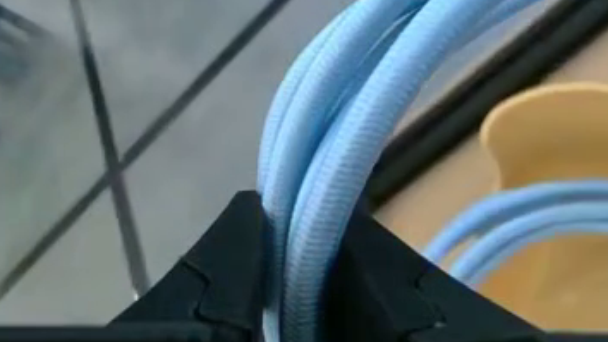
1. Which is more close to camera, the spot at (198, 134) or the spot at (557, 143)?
The spot at (557, 143).
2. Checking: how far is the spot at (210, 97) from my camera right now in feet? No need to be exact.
6 feet.
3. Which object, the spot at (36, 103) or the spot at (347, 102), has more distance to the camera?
The spot at (36, 103).
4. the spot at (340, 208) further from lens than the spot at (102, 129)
No.
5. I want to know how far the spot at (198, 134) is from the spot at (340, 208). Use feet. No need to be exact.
6 feet.
